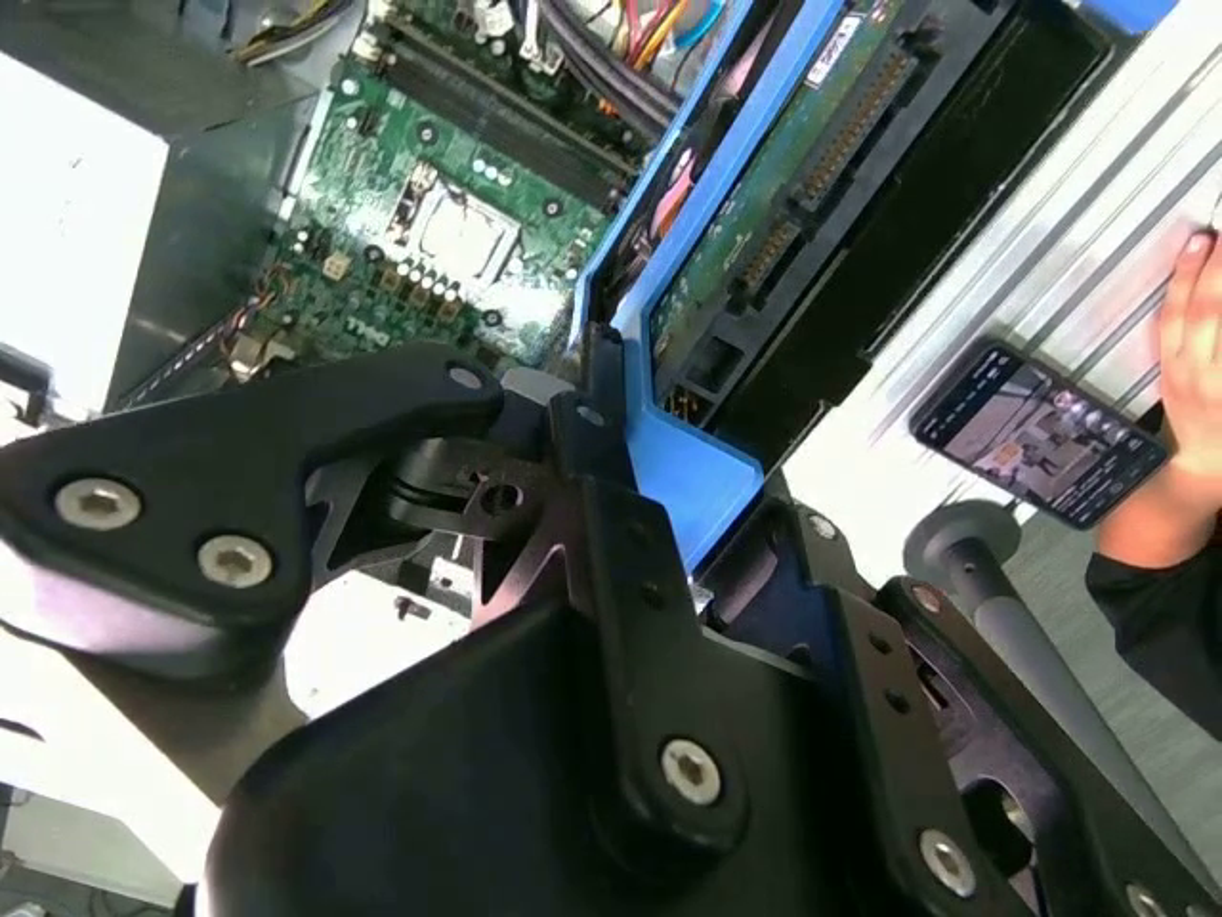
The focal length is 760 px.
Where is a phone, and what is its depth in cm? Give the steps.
Position in the image: (1003, 415)
Endpoints: (1008, 492), (1070, 382)
Apparent span = √((1070 - 1008)² + (492 - 382)²) = 126 px
Actual span ≈ 8.2 cm
Depth = focal length × actual span / apparent span = 760 × 8.2 / 126 = 49.5 cm
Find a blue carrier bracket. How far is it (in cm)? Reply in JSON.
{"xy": [701, 478], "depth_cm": 12.9}
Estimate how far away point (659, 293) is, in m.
0.161
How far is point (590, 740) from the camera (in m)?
0.068
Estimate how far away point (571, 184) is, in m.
0.397
